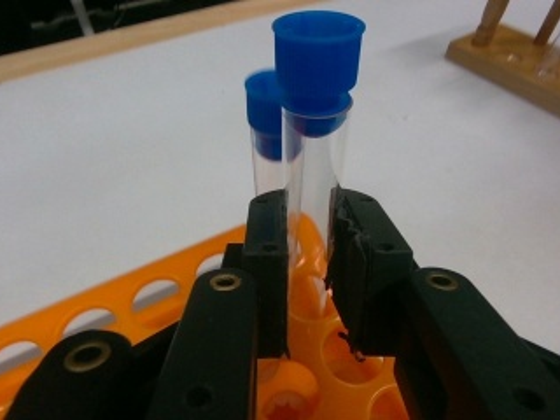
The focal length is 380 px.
Operator: pixel <538, 184> vs the blue cap @ <319, 53>, which is further away
Robot: Pixel <538, 184>.
Operator: Please identify which of pixel <109, 39> and pixel <483, 256> is nearest the camera.
Robot: Pixel <483, 256>.
Operator: Which is closer: pixel <394, 237>, pixel <511, 186>?
Robot: Pixel <394, 237>.
Operator: Say the depth of pixel <226, 189>. I need it in m. A rough figure will do.
Robot: ~0.22 m.
